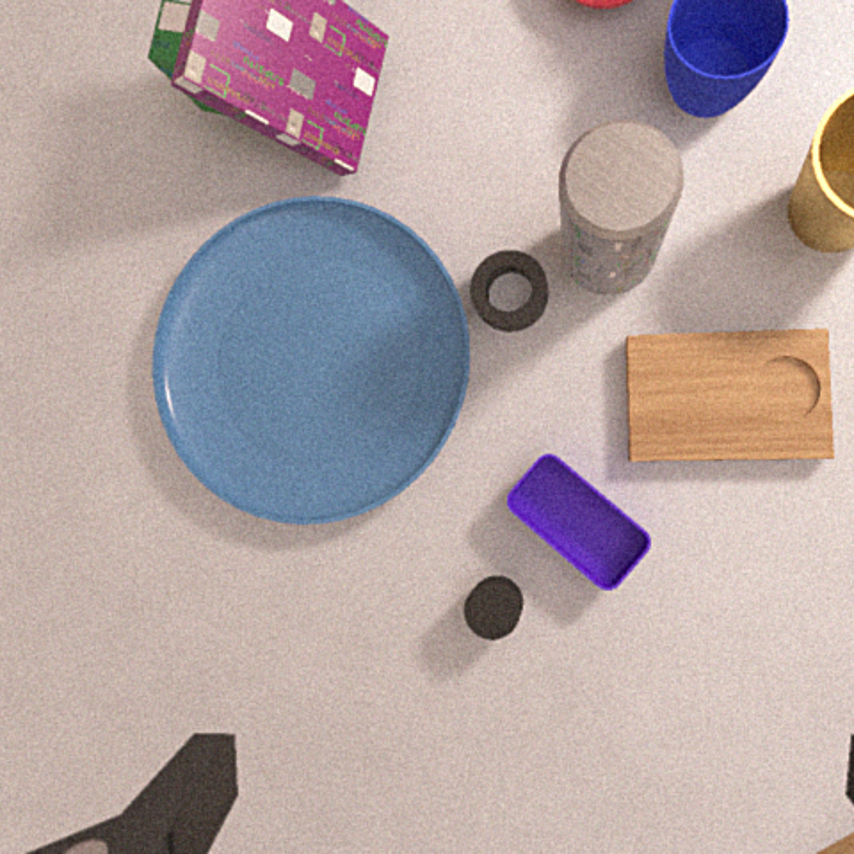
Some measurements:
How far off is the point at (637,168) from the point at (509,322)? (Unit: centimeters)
about 14 cm
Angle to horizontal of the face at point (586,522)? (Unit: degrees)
about 0°
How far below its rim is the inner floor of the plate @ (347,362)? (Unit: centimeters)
about 2 cm
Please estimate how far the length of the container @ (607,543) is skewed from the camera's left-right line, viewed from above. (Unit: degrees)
about 41°
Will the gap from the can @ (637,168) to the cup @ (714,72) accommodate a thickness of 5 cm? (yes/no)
yes
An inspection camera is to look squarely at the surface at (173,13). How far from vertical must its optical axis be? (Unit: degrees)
about 0°
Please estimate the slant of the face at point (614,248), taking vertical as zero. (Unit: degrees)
about 1°
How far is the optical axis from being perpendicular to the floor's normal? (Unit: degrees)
about 77°
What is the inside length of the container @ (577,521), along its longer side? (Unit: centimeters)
about 9 cm
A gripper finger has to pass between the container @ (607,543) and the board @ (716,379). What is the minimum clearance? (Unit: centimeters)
about 3 cm
